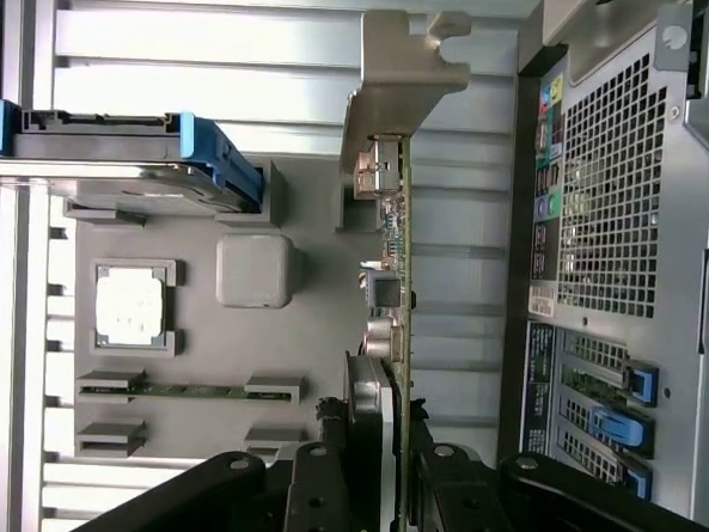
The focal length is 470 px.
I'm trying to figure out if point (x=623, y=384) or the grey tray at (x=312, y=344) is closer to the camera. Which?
point (x=623, y=384)
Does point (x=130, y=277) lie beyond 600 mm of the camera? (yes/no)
No.
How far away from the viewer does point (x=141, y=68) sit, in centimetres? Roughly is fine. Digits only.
33
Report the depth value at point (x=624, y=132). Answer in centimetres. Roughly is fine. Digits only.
22
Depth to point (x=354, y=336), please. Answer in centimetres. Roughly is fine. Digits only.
32
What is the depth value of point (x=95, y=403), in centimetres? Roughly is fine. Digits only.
32
